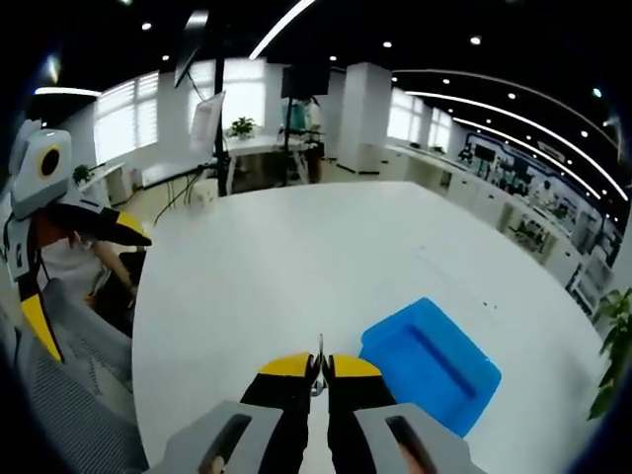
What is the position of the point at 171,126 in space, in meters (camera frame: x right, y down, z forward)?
(-2.551, -2.189, 2.453)

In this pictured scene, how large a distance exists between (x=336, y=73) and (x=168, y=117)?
3.41 meters

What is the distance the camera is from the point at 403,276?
0.37 m

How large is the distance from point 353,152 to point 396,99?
220.5 centimetres

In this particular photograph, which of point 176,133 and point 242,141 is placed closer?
point 242,141

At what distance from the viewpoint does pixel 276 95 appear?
123.47 inches

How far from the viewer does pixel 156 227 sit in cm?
43.4

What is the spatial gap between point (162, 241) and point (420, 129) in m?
6.17

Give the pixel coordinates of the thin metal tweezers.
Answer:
[320, 352]

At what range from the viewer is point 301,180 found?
223.8cm

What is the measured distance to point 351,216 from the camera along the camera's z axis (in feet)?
1.82

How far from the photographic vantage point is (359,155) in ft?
11.81

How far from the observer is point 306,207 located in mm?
575

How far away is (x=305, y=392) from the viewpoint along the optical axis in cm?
6.6

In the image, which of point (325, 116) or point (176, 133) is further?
point (325, 116)

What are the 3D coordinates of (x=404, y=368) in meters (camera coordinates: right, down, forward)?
(0.108, 0.145, 0.217)

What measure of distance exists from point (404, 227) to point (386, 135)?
4007 millimetres

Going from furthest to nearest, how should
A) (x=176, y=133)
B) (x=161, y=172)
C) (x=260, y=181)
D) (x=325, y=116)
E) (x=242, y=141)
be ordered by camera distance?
(x=325, y=116)
(x=176, y=133)
(x=260, y=181)
(x=242, y=141)
(x=161, y=172)
